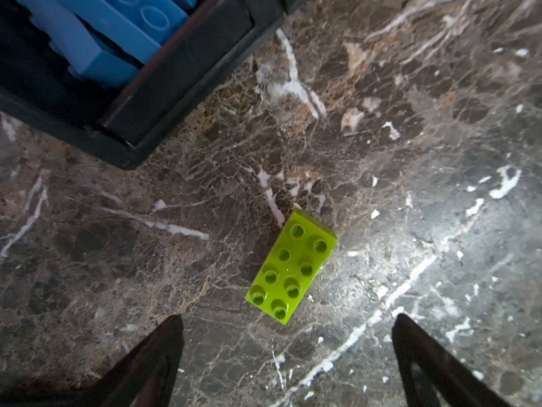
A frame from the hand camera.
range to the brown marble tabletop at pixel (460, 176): 13.5 cm.
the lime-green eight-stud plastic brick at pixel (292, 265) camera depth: 14.1 cm.
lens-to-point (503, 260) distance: 13.9 cm.
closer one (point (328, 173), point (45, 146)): Point (328, 173).
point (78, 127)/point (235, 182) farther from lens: Point (235, 182).
